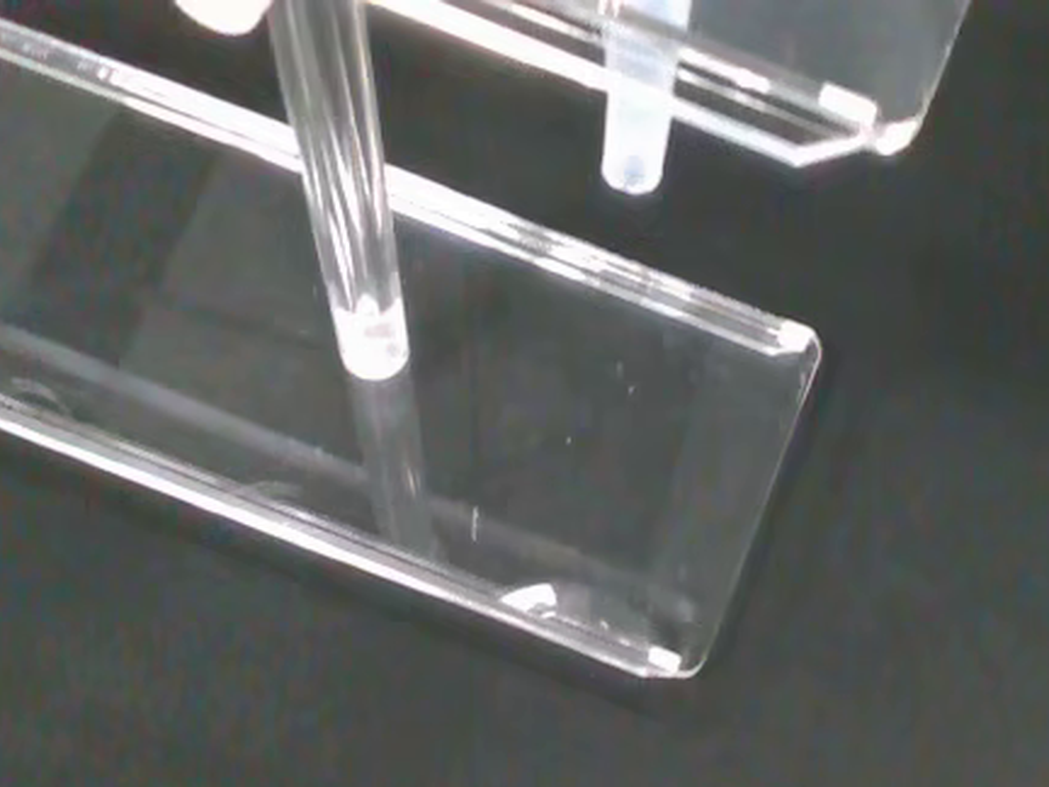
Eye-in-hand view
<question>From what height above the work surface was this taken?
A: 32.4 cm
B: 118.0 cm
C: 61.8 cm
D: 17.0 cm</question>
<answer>A</answer>
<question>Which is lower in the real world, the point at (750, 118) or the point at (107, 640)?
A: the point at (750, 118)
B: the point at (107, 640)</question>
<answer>B</answer>
